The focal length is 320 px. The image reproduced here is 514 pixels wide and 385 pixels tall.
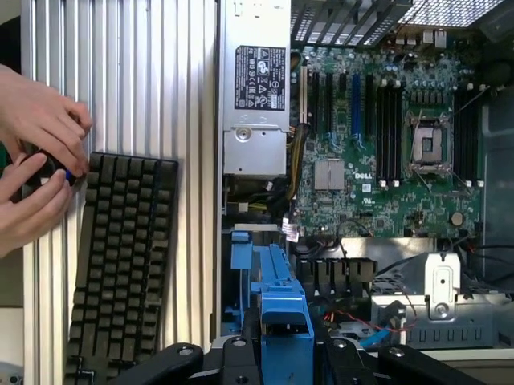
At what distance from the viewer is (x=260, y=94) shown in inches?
12.46

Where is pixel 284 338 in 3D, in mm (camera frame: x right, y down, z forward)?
(9, 47, 104)

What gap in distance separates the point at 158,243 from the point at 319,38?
1.230ft

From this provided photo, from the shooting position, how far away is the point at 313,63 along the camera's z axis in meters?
0.471

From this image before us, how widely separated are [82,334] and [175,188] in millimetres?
245

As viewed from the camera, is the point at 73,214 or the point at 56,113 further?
the point at 73,214

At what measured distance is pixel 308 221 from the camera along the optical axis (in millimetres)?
473

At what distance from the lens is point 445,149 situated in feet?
1.592

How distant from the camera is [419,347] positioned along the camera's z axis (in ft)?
1.299

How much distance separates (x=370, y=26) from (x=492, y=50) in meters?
0.204

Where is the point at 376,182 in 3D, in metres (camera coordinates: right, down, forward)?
(0.183, -0.021, 0.478)

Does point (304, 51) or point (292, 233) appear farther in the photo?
point (304, 51)

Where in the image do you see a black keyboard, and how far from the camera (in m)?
(120, 265), 0.441 m

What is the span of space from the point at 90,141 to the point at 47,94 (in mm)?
82

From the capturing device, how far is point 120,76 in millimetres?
472

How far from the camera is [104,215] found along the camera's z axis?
0.440 m

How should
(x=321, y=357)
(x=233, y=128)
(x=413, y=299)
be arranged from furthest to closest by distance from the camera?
(x=413, y=299), (x=233, y=128), (x=321, y=357)

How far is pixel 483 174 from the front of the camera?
48.7 centimetres
